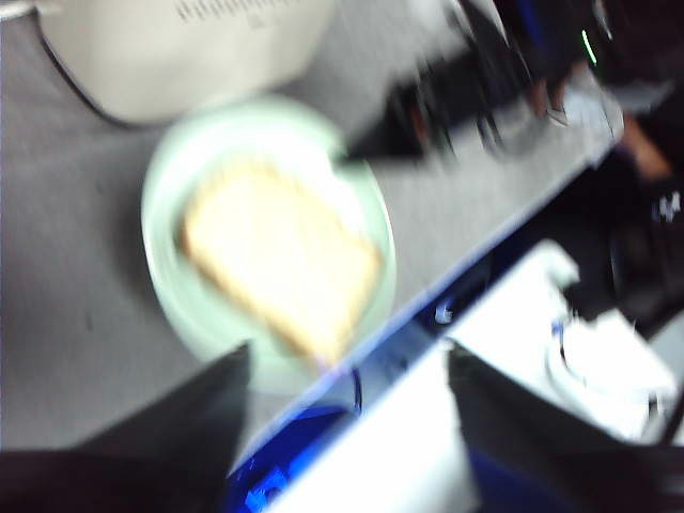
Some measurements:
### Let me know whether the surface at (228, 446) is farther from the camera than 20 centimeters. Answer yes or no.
No

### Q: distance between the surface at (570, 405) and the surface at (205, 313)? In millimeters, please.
407

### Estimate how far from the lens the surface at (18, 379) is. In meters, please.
0.336

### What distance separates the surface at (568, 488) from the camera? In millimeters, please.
72

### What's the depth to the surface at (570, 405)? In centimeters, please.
52.0

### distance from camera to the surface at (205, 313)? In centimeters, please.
31.0

